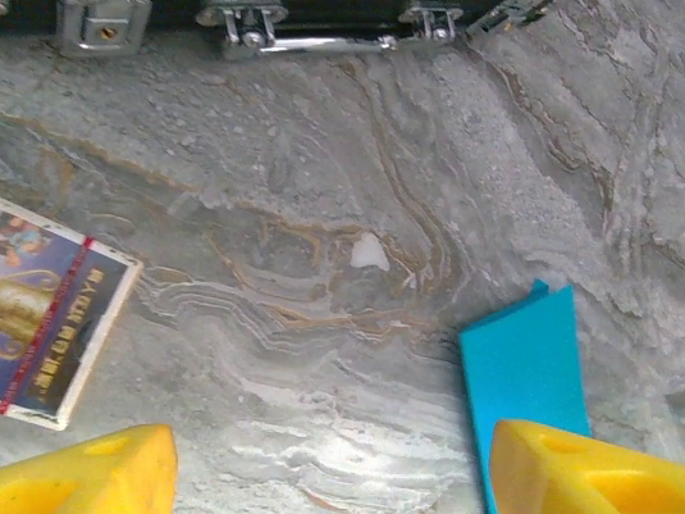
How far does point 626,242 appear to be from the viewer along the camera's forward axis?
0.352 metres

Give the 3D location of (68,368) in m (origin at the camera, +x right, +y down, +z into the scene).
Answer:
(-0.087, 0.036, 0.156)

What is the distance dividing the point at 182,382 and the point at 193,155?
91 mm

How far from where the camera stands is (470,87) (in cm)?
29.0

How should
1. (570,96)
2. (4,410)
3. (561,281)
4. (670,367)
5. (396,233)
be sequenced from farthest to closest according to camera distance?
(670,367), (570,96), (561,281), (396,233), (4,410)

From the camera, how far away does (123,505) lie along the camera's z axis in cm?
7.0

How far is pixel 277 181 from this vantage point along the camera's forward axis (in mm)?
221

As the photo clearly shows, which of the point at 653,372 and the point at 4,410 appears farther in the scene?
the point at 653,372

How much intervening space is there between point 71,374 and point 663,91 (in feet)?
1.472

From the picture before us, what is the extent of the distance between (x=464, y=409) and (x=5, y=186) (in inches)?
8.93

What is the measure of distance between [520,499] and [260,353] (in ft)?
0.467

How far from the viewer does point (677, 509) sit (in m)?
0.066

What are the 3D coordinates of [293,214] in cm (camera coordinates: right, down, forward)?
(-2.2, -1.9, 22.4)

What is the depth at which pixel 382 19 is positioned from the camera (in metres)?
0.227

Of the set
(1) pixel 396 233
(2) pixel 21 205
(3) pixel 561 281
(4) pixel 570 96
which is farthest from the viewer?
(4) pixel 570 96

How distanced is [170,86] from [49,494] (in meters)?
0.170

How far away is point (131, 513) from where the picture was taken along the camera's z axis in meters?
0.073

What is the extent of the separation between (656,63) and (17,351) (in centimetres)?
46.0

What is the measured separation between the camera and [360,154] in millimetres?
246

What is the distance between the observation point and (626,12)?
38.4 cm

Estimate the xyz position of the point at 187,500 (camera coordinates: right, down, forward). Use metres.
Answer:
(-0.059, 0.093, 0.187)

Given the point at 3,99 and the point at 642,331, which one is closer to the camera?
the point at 3,99

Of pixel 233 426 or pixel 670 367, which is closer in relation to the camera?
pixel 233 426
